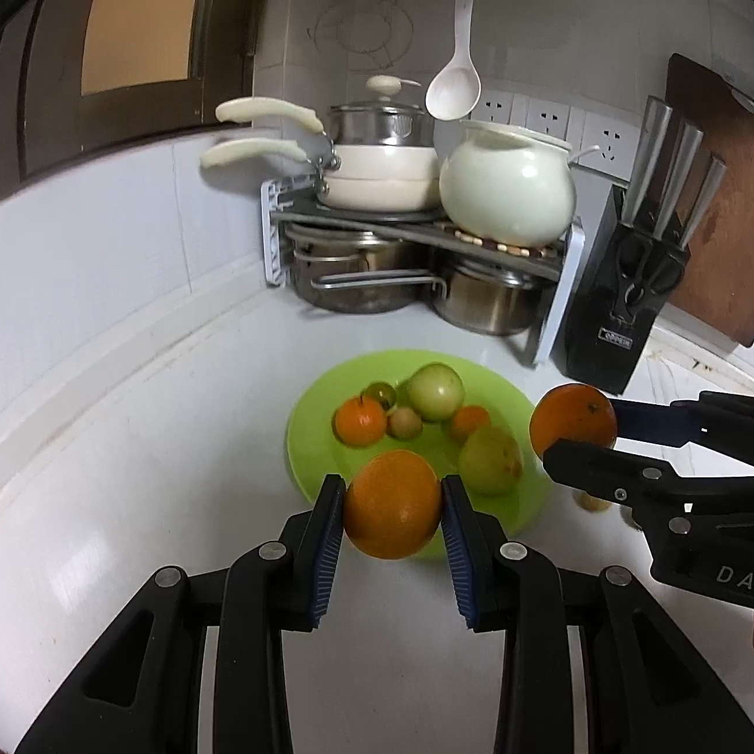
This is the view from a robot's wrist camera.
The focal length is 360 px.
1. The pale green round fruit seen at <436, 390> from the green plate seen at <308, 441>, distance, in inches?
4.4
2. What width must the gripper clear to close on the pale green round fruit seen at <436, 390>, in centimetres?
4.9
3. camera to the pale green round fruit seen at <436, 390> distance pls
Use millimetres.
292
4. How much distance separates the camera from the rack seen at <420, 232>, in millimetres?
359
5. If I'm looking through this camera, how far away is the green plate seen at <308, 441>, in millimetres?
274
